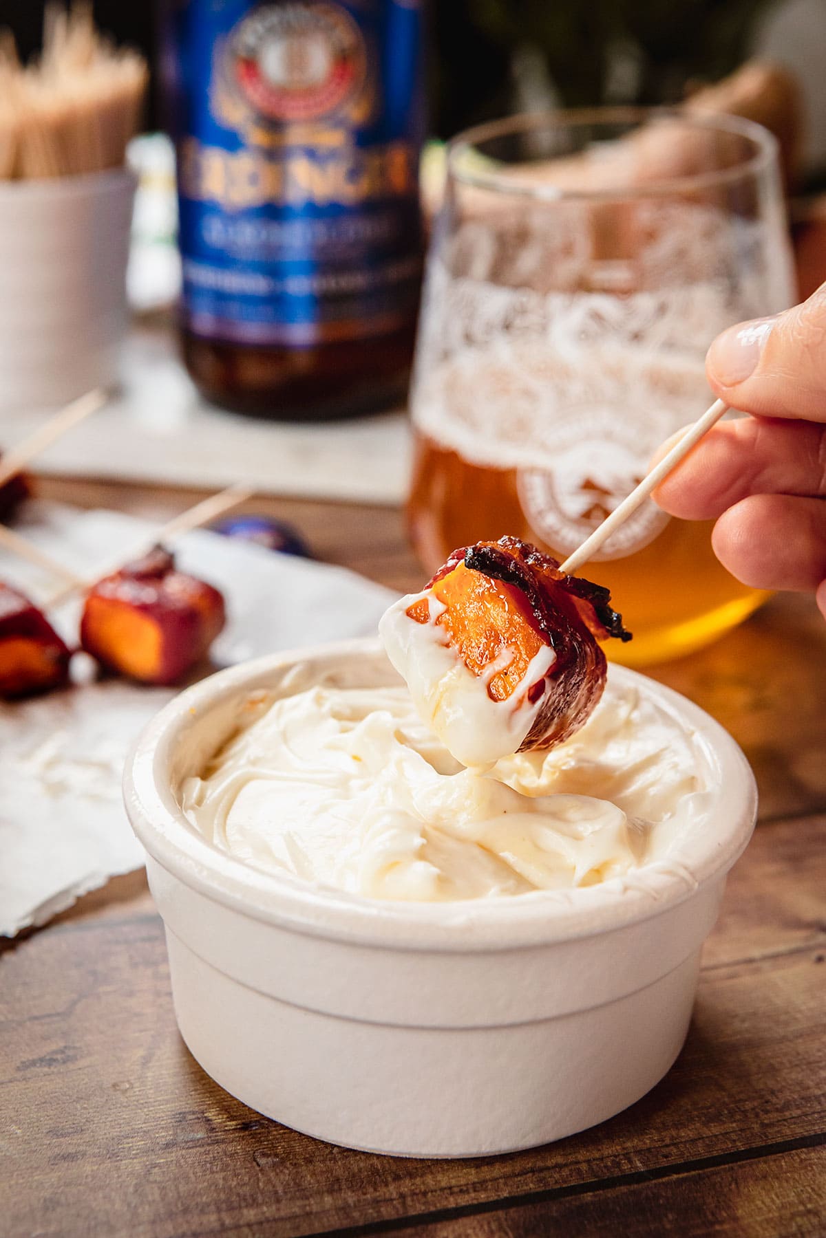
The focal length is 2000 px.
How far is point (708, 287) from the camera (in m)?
0.426
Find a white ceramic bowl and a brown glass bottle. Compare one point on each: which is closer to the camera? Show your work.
White ceramic bowl: at (422, 968), depth ≈ 28.4 cm
Brown glass bottle: at (302, 374), depth ≈ 55.8 cm
Compare the depths: 28.4 < 55.8
Answer: white ceramic bowl
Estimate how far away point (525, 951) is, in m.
0.283
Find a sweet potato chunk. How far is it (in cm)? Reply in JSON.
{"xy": [524, 622], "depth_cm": 30.8}
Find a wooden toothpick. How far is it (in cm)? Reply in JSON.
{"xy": [162, 535], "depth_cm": 43.5}
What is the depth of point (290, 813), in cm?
31.9
